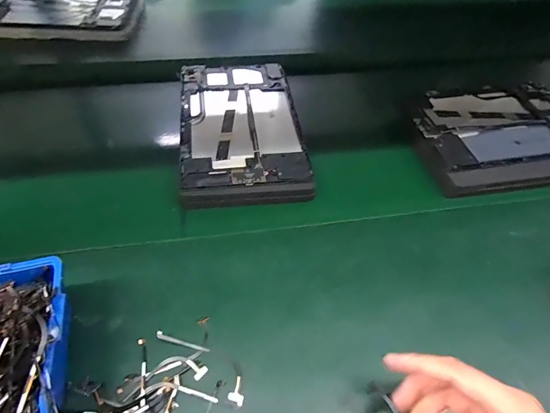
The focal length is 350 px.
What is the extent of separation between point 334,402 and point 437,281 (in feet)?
0.537

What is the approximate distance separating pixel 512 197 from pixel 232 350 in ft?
1.211

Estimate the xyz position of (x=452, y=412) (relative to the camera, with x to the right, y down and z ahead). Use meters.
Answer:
(0.124, 0.145, 0.250)

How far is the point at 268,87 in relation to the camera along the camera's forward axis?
513mm

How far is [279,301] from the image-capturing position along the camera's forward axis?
0.335 meters

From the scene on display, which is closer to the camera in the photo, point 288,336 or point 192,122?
point 288,336

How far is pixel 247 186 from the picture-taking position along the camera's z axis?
1.283ft

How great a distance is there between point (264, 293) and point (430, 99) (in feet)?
1.264

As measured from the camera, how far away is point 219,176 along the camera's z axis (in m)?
0.396

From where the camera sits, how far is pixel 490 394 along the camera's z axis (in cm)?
22.3

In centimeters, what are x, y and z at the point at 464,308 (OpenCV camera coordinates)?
(18.9, 10.2, 35.6)

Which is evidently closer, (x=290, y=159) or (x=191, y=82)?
(x=290, y=159)

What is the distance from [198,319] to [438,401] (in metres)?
0.198

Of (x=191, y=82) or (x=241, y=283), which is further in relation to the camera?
(x=191, y=82)

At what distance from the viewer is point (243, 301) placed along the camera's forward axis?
0.328 m

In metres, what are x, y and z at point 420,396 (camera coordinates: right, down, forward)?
(0.105, 0.138, 0.257)

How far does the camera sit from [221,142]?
17.12 inches

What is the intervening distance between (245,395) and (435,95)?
475 mm

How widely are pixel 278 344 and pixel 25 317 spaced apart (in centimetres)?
19.8

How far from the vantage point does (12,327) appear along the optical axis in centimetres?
22.8

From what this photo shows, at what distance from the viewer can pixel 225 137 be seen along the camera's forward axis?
43.7 centimetres

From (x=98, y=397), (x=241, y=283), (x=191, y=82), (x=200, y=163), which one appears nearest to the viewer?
(x=98, y=397)

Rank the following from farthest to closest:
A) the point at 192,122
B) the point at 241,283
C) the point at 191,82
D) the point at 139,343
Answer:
1. the point at 191,82
2. the point at 192,122
3. the point at 241,283
4. the point at 139,343
